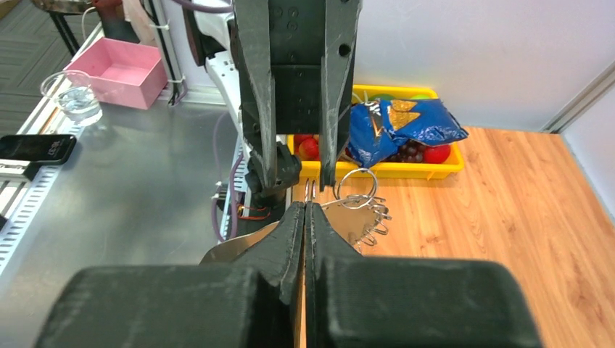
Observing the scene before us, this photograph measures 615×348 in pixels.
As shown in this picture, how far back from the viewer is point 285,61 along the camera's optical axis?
0.659 feet

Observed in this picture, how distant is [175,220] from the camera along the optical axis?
1.916ft

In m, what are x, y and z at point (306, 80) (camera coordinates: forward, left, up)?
(0.209, -0.001, 0.061)

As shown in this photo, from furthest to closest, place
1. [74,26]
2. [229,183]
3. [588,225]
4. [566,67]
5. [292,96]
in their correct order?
[74,26] → [566,67] → [588,225] → [229,183] → [292,96]

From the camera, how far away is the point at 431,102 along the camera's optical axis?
668 millimetres

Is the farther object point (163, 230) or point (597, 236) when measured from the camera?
point (597, 236)

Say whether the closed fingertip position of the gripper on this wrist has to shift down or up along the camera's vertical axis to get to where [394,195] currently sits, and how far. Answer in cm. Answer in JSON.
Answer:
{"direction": "down", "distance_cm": 3.1}

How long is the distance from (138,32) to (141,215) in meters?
0.512

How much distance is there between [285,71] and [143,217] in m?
0.498

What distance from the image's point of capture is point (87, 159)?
0.639 meters

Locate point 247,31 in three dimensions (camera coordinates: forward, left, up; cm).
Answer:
(18.1, 3.3, 8.2)

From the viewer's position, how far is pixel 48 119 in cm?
68.8

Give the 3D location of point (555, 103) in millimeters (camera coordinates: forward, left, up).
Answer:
(799, -653, 179)

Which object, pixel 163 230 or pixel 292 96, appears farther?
pixel 163 230

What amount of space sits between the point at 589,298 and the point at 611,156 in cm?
35.2

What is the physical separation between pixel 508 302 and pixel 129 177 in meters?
0.702

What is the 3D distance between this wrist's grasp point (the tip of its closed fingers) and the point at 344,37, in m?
0.106

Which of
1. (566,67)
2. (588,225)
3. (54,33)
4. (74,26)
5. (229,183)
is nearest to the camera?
(229,183)

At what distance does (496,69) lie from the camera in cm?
72.7

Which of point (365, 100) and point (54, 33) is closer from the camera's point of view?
point (365, 100)

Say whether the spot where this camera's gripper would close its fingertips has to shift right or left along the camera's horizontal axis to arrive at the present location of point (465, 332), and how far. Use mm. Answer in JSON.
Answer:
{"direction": "right", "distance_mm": 21}

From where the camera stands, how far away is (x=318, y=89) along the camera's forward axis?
212 millimetres

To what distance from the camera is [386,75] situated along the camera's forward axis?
75.1 cm

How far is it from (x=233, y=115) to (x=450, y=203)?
0.484m

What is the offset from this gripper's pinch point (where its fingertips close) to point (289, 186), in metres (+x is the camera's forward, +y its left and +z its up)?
(0.376, 0.019, -0.006)

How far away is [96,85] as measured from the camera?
682 millimetres

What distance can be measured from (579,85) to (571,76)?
4.5 cm
